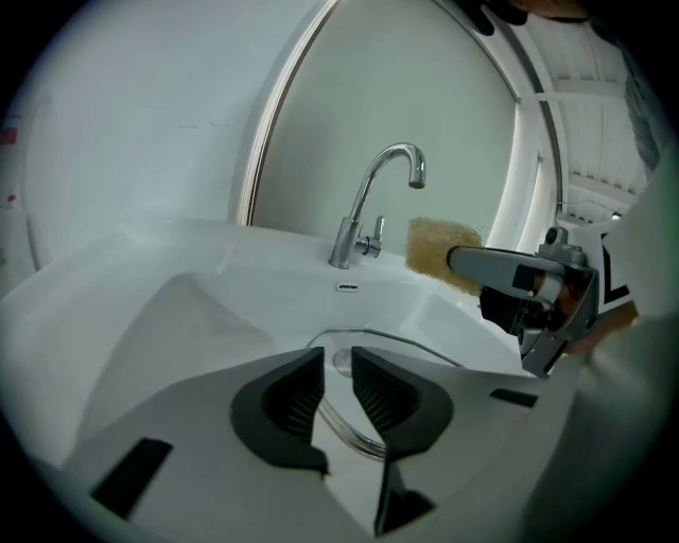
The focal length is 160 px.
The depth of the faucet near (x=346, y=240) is 32.9 cm.
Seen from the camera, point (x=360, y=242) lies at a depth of 34.0 cm.
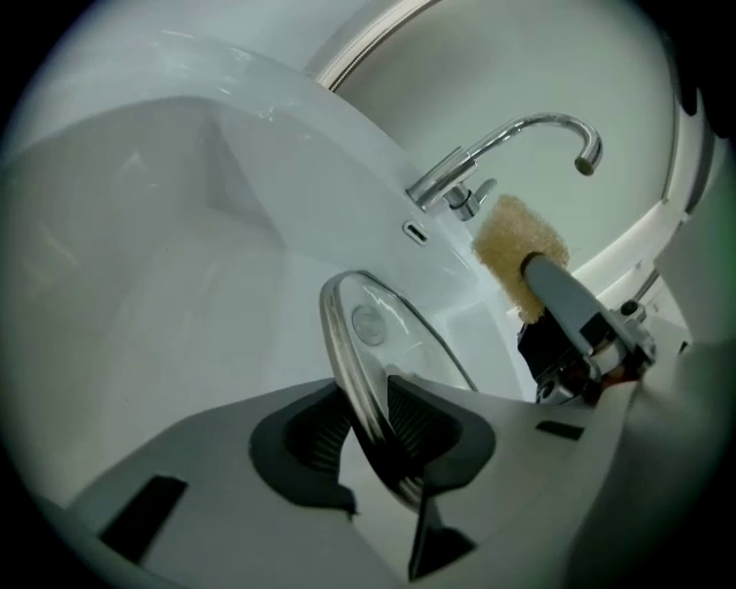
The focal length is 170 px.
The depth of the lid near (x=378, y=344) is 24.5 cm.
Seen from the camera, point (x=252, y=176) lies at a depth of 14.1 cm.
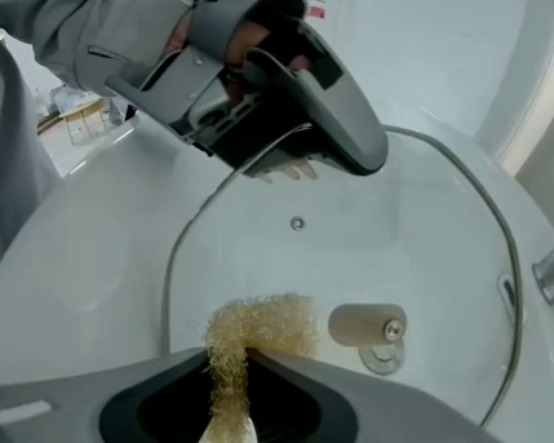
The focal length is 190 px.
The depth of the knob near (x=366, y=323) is 13.4 cm.
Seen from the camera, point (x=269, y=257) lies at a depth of 24.7 cm.
